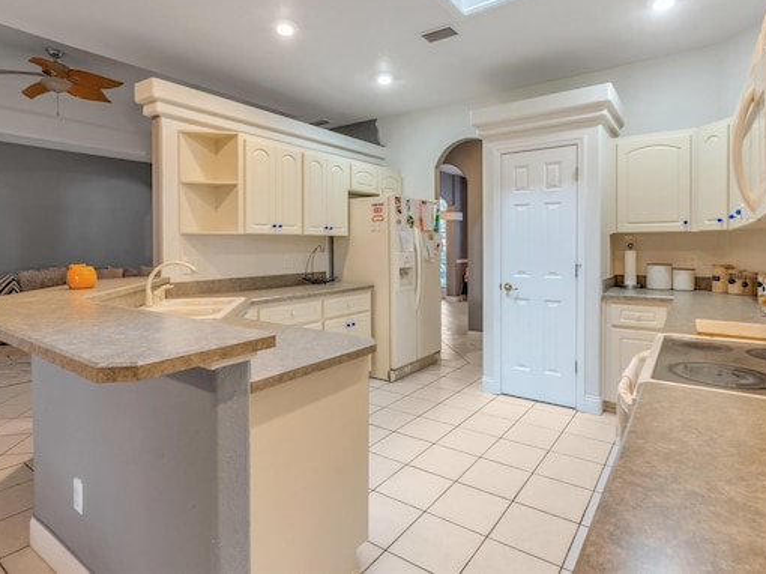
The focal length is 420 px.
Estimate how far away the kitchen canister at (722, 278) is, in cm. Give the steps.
Endpoints: (722, 264), (722, 293)
True size ≈ 21.7 cm
Size in the image = 293 − 264 = 29 px
Distance from the camera = focal length × true size ÷ size in the image = 420 × 21.7 ÷ 29 = 314.3 cm
